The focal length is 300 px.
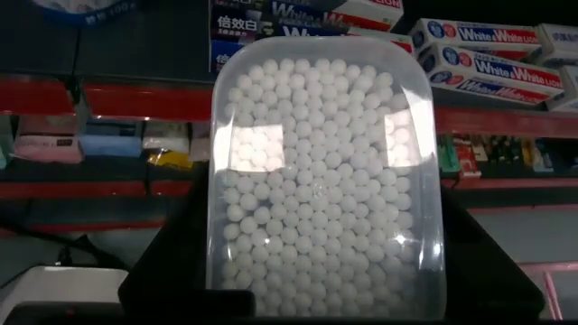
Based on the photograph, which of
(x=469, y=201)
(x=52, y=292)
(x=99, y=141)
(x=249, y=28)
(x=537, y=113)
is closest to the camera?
(x=249, y=28)

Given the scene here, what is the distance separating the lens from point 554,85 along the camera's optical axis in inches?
16.23

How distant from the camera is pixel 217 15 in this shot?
0.908ft

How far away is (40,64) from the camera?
280mm

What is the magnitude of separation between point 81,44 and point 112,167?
0.42m

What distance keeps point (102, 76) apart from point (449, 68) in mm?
391

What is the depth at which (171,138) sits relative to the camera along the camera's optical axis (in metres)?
0.67

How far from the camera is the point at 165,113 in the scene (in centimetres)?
31.9

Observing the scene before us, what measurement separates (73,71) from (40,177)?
456 millimetres

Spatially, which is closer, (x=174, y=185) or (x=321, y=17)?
(x=321, y=17)

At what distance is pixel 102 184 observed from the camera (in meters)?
0.65

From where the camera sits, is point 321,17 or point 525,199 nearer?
point 321,17

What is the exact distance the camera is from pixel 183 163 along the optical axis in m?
0.69

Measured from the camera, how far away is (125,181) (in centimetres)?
66.1

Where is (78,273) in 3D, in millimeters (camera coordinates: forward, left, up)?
(949, 662, -349)

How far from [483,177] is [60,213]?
1341 mm

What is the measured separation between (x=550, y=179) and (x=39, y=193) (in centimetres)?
144.0

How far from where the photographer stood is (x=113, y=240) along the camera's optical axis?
1041 mm

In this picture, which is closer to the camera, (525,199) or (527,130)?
(527,130)

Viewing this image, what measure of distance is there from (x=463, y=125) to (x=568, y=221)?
5.827 ft

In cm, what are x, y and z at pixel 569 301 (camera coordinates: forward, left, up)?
(147.1, -144.5, -69.1)

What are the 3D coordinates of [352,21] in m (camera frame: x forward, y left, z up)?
(0.357, -0.084, 0.175)

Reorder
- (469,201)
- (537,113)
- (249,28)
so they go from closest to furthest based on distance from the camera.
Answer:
(249,28)
(537,113)
(469,201)
